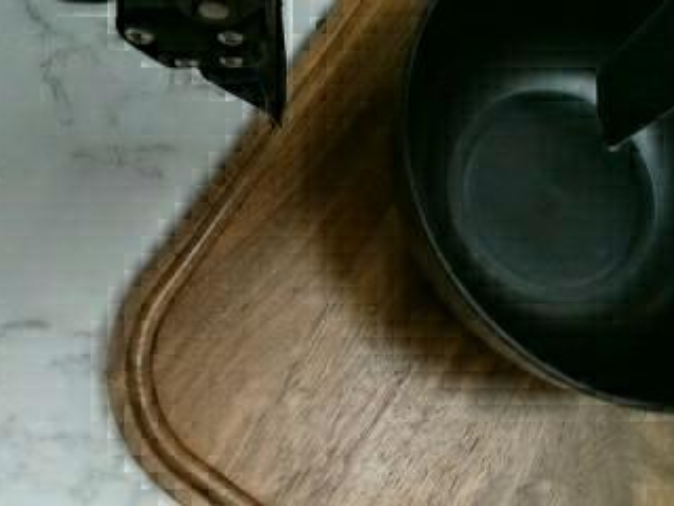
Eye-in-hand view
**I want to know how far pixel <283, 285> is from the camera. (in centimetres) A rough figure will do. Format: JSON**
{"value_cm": 25}

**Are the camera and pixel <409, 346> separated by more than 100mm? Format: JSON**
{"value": true}

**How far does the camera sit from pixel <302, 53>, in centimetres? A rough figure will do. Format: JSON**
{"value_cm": 27}

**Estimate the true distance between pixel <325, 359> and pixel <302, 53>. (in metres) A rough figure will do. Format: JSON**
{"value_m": 0.13}

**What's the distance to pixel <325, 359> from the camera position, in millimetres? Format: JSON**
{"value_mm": 247}

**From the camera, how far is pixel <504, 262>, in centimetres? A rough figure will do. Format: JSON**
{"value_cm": 26}

